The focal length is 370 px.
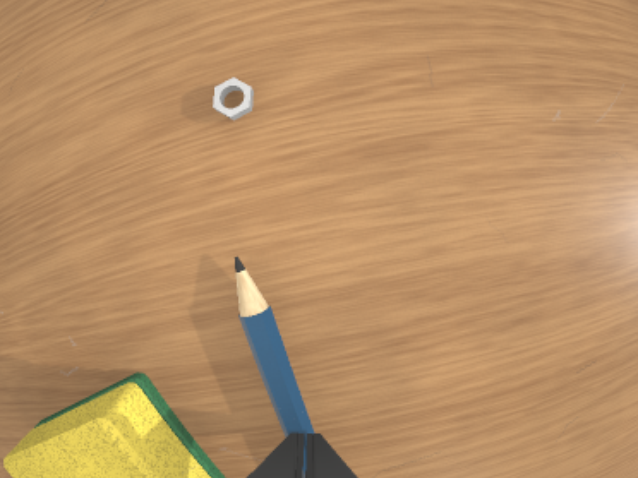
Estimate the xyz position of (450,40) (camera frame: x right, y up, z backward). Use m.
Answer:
(0.038, 0.060, -0.093)

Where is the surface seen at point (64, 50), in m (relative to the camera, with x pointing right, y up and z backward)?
(-0.080, 0.066, -0.089)

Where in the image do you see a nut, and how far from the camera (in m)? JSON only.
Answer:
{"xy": [225, 91], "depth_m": 0.091}

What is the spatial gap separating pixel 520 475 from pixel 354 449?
0.262 feet

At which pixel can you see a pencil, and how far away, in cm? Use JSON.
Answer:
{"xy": [271, 358], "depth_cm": 9.5}

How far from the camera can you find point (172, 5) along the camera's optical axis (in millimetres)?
89

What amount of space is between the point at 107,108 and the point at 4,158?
0.046 meters

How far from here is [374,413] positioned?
0.354ft

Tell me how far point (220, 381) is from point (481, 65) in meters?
0.125

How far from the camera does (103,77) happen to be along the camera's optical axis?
9.1 centimetres

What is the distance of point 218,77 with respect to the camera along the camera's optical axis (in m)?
0.093

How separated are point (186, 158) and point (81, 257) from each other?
0.153 ft

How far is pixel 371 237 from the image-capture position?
0.328ft

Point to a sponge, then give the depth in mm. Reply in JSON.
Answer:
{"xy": [120, 463], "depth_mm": 76}

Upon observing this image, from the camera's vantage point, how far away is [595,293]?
0.343 ft

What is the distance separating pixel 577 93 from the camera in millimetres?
95

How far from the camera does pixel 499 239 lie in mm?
101
